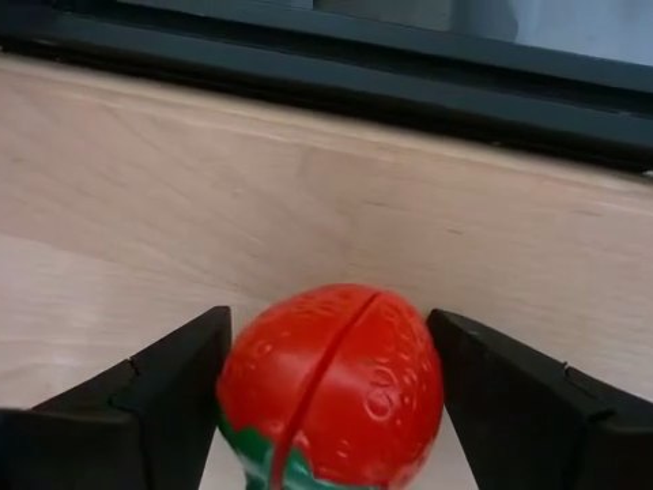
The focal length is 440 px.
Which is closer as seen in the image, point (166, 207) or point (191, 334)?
point (191, 334)

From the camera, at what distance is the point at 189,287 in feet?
0.353

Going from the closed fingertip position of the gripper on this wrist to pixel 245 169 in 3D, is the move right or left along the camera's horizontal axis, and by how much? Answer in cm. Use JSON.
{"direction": "left", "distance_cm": 2.2}

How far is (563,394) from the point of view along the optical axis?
0.065 meters

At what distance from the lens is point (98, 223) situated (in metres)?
0.109

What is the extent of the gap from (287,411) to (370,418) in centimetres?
1.4

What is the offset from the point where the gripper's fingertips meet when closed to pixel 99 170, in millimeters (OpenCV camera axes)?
(-61, -40, 0)

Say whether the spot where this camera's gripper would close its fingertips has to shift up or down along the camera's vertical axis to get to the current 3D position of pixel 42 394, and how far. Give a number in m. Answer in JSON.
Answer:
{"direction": "down", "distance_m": 0.018}

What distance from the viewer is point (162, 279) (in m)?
0.108

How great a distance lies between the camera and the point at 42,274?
10.9 cm

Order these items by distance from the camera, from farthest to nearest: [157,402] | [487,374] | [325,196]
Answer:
[325,196] > [487,374] > [157,402]

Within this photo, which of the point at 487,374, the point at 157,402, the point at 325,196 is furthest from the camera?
the point at 325,196

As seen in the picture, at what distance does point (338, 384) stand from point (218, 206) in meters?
0.055

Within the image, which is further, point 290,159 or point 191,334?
point 290,159

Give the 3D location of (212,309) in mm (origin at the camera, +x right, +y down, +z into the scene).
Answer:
(-26, 15, 97)

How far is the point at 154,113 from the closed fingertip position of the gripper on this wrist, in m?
0.071

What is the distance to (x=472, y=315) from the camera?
100 millimetres

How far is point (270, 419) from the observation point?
0.076m

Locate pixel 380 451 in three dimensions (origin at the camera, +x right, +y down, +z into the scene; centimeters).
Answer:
(0.9, 3.5, 7.5)

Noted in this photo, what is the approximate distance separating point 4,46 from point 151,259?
71 millimetres

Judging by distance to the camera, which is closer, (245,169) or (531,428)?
(531,428)

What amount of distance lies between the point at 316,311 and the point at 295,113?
5.1 cm

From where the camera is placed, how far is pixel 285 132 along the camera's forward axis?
10.8 centimetres

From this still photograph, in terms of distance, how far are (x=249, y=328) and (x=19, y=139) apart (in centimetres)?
8.3

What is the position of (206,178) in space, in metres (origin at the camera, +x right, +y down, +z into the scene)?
(-0.030, -0.017, 0.109)

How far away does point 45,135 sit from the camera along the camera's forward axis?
111mm

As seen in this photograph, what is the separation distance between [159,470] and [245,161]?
7.1 cm
